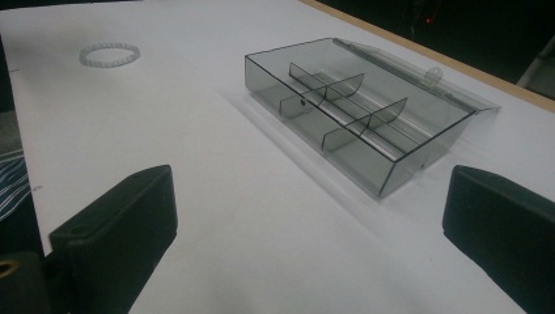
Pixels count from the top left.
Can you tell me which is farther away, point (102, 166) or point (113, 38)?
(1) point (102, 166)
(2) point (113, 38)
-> (2)
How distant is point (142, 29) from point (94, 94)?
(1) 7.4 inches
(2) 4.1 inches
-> (1)
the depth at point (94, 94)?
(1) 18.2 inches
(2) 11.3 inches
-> (2)
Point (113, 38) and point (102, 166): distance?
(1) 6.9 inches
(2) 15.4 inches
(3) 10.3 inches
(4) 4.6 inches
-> (3)
